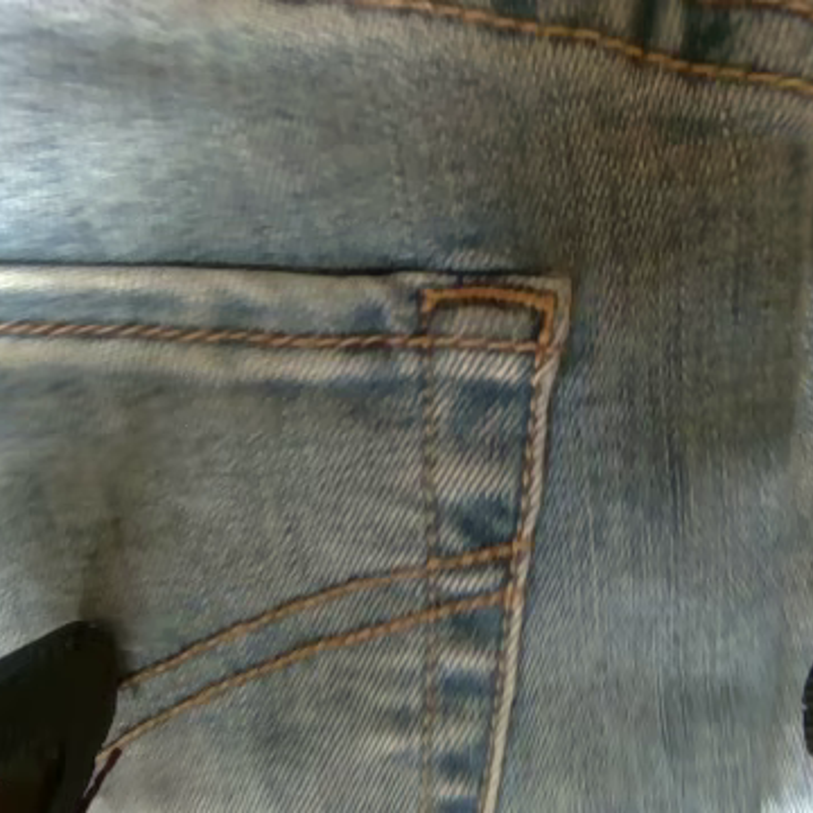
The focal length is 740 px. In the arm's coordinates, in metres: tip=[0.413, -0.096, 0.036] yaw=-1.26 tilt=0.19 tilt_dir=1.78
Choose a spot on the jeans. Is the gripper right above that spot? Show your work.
Jeans: at (504, 360)
Spot straight below the gripper: (485, 570)
Offset right in the picture ≈ 0.001 m
Offset up in the picture ≈ 0.032 m
Picture right, in the arm's axes = (cos(yaw), sin(yaw)) = (cos(-1.26), sin(-1.26)) = (0.306, -0.952)
Picture up, in the arm's axes = (-sin(yaw), cos(yaw)) = (0.952, 0.306)
Move = offset right × picture right + offset up × picture up = 0.001 × (0.306, -0.952) + 0.032 × (0.952, 0.306) = (0.031, 0.009) m
Target = tip + move = (0.413, -0.096) + (0.031, 0.009) = (0.444, -0.087) m
Distance to move = √(0.031² + 0.009²) = 0.032 m
Lined up (within 0.02 m)? 0.032 ≥ 0.02, so no
